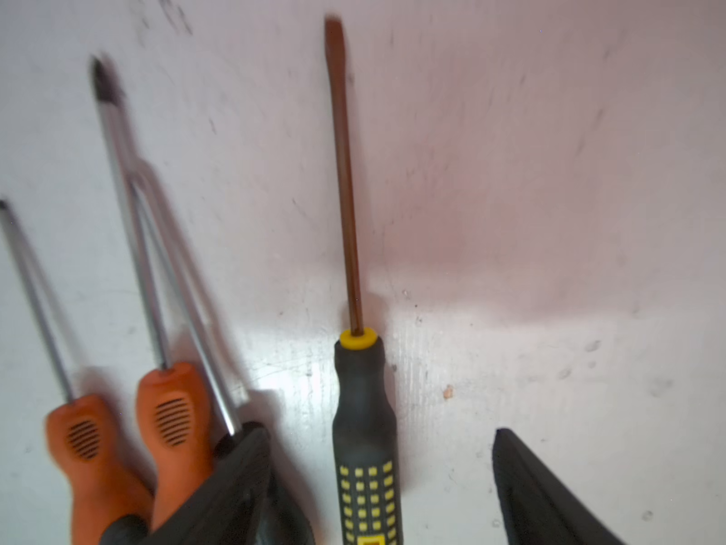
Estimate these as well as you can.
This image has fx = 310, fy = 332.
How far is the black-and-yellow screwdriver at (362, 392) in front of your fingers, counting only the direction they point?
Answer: 1.5 centimeters
